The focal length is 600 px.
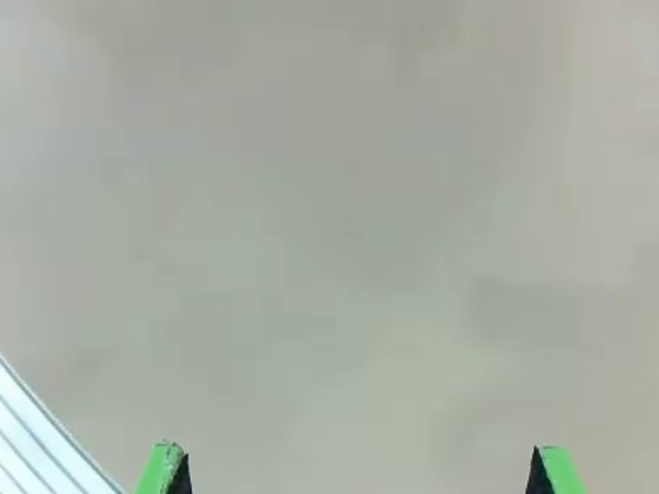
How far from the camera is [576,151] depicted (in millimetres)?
326

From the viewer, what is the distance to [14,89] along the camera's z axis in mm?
356

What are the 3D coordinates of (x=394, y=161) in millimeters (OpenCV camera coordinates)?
(36, -48, 336)

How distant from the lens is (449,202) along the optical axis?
334 mm

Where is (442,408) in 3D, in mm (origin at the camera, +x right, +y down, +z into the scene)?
(66, 92, 340)

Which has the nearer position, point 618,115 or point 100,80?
point 618,115

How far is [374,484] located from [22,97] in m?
0.331

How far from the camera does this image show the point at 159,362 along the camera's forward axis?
0.354 m

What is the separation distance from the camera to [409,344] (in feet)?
1.115

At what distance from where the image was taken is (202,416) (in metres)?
0.353

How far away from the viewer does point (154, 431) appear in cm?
35.7

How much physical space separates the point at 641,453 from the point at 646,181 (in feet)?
0.546

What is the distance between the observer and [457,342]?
337mm

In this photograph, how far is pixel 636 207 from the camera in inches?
12.74

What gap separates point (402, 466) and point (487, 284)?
11.8 centimetres

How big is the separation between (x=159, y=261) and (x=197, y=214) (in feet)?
0.120

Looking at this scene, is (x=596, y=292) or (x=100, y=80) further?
(x=100, y=80)

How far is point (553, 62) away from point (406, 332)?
0.177m

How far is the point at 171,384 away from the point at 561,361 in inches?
9.15

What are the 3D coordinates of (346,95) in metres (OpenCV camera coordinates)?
(0.009, -0.085, 0.337)

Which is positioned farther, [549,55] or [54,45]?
[54,45]
